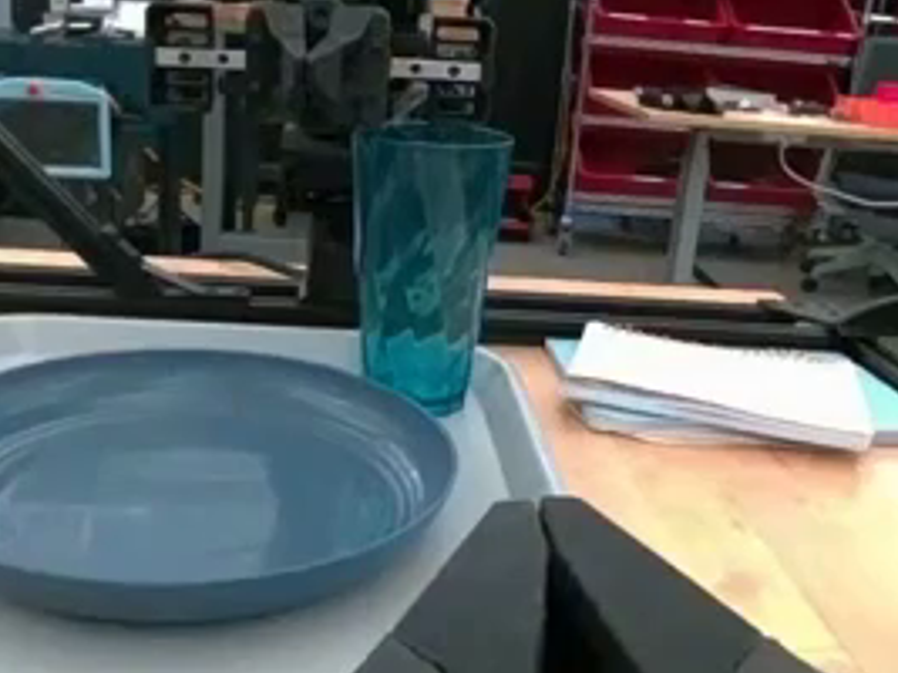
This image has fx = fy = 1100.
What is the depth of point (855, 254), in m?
3.94
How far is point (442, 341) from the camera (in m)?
0.60
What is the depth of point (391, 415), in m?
0.54
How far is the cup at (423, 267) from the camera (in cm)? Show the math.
True span ≈ 6.9 cm
Edge pixels: (358, 267), (485, 267)
Span in the image = 485 - 358 = 127 px
Depth = focal length * true span / span in the image = 1100 * 6.9 / 127 = 59.8 cm
